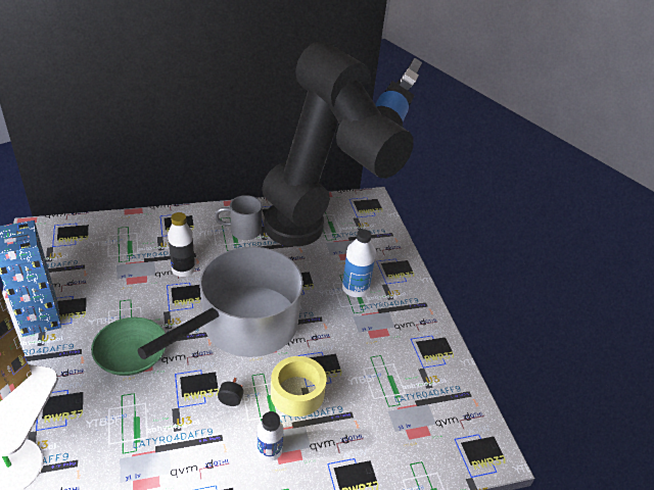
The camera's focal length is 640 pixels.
Question: The plug at pixel (230, 393) and the bottle at pixel (181, 246): which is further from the camera?
(A) the bottle
(B) the plug
Answer: A

Question: For this image, is the bowl at pixel (124, 345) less than 60cm away from the camera?
(A) Yes
(B) No
Answer: B

Question: How far is the spot at (544, 344) beyond the spot at (274, 275) as seen from the camera?
(A) 65cm
(B) 123cm
Answer: B

Question: Compute the norm of the vector from the bottle at pixel (181, 246) to the plug at pixel (230, 393).
(A) 36cm
(B) 52cm
Answer: A

